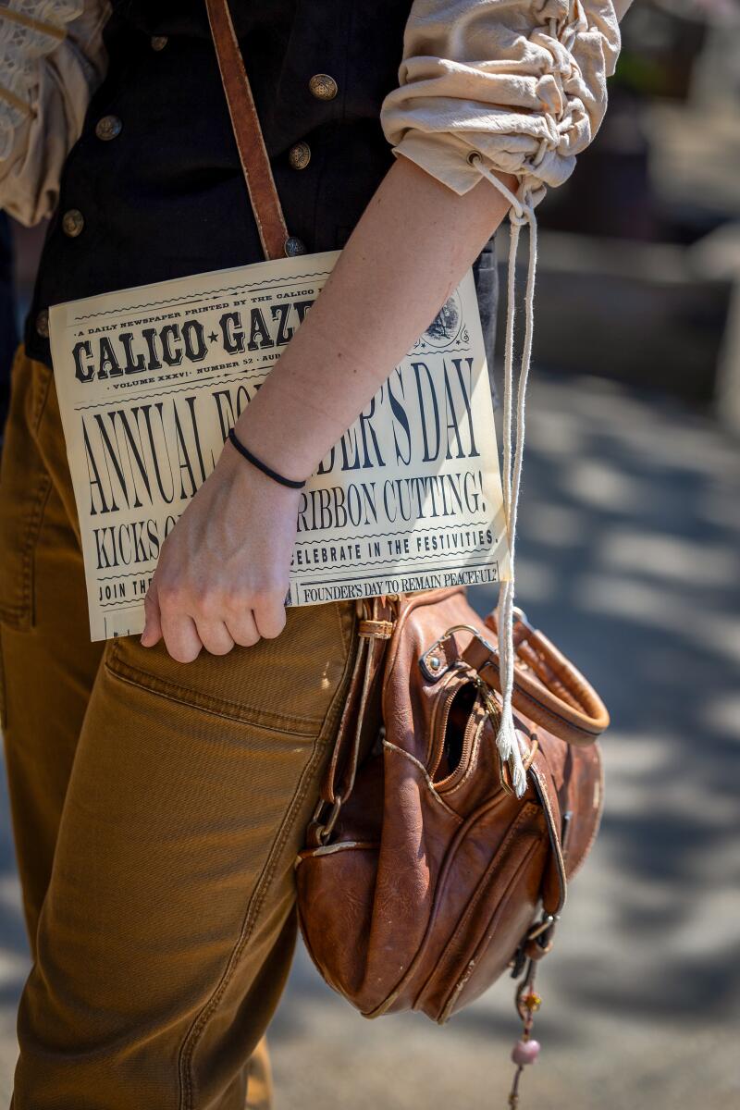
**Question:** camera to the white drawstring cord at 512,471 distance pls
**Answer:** I'd say 117.1 centimetres.

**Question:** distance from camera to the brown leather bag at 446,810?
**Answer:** 117.9 centimetres.

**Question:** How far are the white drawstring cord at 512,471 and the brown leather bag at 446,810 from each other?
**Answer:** I'd say 21.7 centimetres.

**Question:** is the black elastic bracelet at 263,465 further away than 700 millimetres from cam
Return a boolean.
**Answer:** true

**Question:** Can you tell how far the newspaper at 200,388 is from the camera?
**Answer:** Roughly 114.0 centimetres.

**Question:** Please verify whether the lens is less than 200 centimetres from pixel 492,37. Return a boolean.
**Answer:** true

